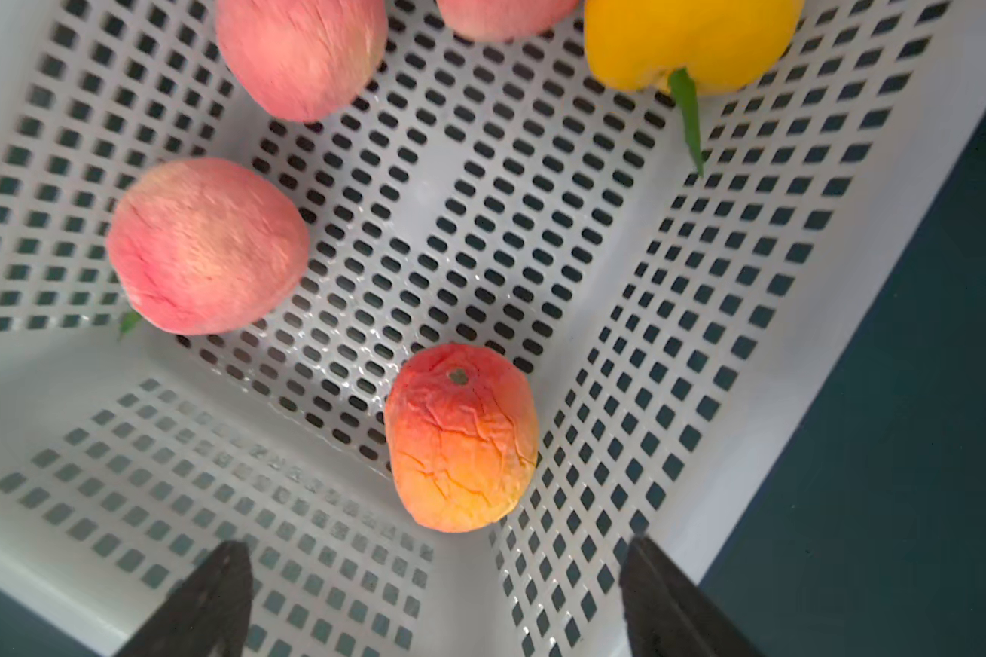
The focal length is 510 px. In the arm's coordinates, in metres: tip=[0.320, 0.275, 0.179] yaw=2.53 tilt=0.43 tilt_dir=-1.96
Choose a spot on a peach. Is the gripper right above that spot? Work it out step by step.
Peach: at (207, 243)
Where the gripper would land: (455, 417)
Error right in the picture ≈ -0.093 m
Error up in the picture ≈ 0.059 m
Picture right, in the arm's axes = (cos(yaw), sin(yaw)) = (cos(2.53), sin(2.53)) = (-0.819, 0.574)
Picture up, in the arm's axes = (-sin(yaw), cos(yaw)) = (-0.574, -0.819)
Move = error right × picture right + error up × picture up = -0.093 × (-0.819, 0.574) + 0.059 × (-0.574, -0.819) = (0.042, -0.102) m
Target = tip + move = (0.320, 0.275) + (0.042, -0.102) = (0.362, 0.173) m
Distance to move = √(0.042² + (-0.102)²) = 0.110 m
Lined up (within 0.02 m)? 0.110 ≥ 0.02, so no
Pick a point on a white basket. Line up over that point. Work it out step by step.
White basket: at (513, 215)
Where the gripper would land: (455, 417)
Error right in the picture ≈ 0.024 m
Error up in the picture ≈ 0.075 m
Picture right, in the arm's axes = (cos(yaw), sin(yaw)) = (cos(2.53), sin(2.53)) = (-0.819, 0.574)
Picture up, in the arm's axes = (-sin(yaw), cos(yaw)) = (-0.574, -0.819)
Move = error right × picture right + error up × picture up = 0.024 × (-0.819, 0.574) + 0.075 × (-0.574, -0.819) = (-0.063, -0.048) m
Target = tip + move = (0.320, 0.275) + (-0.063, -0.048) = (0.257, 0.227) m
Distance to move = √((-0.063)² + (-0.048)²) = 0.079 m
Already lined up (within 0.02 m)? 0.079 ≥ 0.02, so no
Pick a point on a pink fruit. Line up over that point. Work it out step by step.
Pink fruit: at (302, 26)
Where the gripper would land: (455, 417)
Error right in the picture ≈ -0.056 m
Error up in the picture ≈ 0.132 m
Picture right, in the arm's axes = (cos(yaw), sin(yaw)) = (cos(2.53), sin(2.53)) = (-0.819, 0.574)
Picture up, in the arm's axes = (-sin(yaw), cos(yaw)) = (-0.574, -0.819)
Move = error right × picture right + error up × picture up = -0.056 × (-0.819, 0.574) + 0.132 × (-0.574, -0.819) = (-0.030, -0.140) m
Target = tip + move = (0.320, 0.275) + (-0.030, -0.140) = (0.290, 0.135) m
Distance to move = √((-0.030)² + (-0.140)²) = 0.143 m
Already lined up (within 0.02 m)? 0.143 ≥ 0.02, so no
